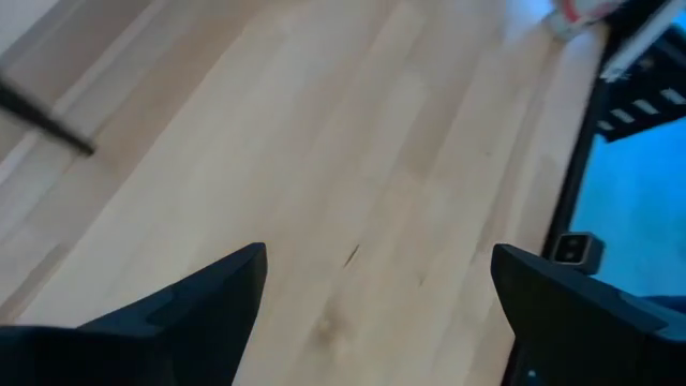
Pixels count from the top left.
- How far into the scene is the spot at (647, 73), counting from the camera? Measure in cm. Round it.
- 62 cm
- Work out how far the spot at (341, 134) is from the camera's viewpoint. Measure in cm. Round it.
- 41 cm
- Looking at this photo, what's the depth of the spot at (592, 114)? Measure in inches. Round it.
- 21 in
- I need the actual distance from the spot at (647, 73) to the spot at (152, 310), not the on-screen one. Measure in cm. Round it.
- 84 cm
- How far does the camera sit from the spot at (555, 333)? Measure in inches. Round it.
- 3 in
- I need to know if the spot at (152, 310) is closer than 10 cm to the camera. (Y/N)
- Y
